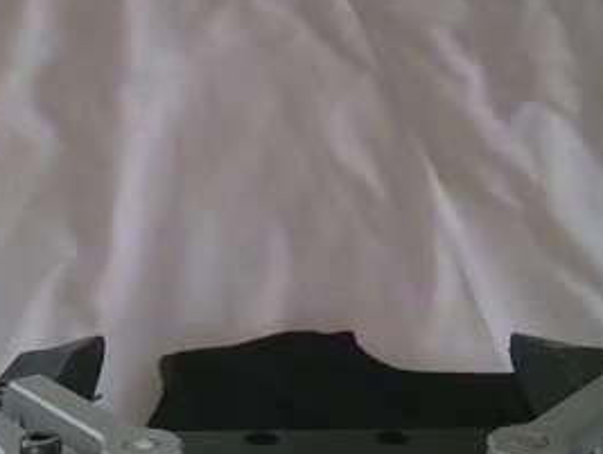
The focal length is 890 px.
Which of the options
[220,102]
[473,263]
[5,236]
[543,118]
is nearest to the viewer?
[5,236]

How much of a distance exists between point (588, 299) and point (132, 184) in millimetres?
281

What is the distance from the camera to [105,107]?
0.625 meters

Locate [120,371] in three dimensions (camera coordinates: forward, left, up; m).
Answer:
(0.425, 0.085, -0.068)

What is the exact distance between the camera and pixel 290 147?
0.613m

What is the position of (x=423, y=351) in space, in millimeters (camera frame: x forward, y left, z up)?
(487, -65, -66)

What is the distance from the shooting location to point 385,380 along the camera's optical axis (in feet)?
1.512

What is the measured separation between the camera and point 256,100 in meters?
0.660

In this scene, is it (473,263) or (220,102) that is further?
(220,102)

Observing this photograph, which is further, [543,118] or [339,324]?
[543,118]

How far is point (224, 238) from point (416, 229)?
128 millimetres

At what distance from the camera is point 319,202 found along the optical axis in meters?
0.567

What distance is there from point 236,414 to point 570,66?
0.583 m

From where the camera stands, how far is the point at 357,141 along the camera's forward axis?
63.7 centimetres

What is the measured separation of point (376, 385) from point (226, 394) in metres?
0.082

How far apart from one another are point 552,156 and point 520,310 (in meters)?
0.195

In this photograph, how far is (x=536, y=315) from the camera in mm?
518

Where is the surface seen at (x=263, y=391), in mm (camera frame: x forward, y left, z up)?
(424, 18, -76)

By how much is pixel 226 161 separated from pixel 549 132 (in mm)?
276

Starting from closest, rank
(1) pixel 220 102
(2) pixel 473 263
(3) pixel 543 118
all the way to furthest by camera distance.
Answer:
(2) pixel 473 263 < (1) pixel 220 102 < (3) pixel 543 118

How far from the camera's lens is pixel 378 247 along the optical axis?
0.546 meters

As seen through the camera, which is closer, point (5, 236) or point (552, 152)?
point (5, 236)

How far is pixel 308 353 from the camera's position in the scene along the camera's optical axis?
453 millimetres
